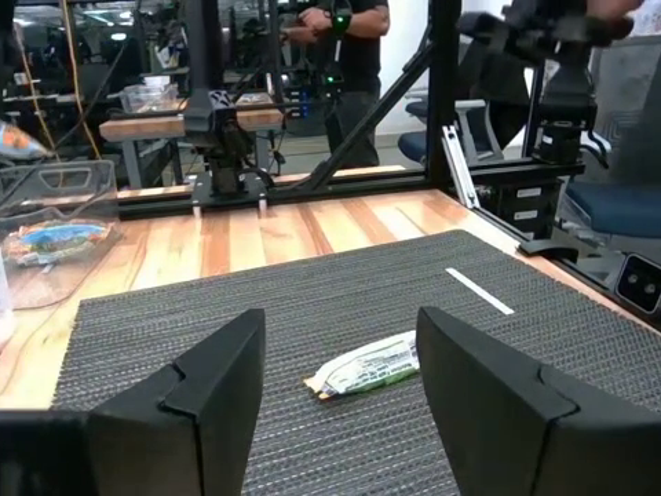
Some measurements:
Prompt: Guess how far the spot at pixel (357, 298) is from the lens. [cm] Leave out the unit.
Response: 46.6

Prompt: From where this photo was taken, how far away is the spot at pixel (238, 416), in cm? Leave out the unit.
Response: 7.9

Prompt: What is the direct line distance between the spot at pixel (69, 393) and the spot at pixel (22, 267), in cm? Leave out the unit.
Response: 18.6

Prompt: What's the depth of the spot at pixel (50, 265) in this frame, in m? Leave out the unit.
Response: 0.479

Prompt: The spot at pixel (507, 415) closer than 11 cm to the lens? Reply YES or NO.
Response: YES

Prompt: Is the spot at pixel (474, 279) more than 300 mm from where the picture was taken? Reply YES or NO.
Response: YES

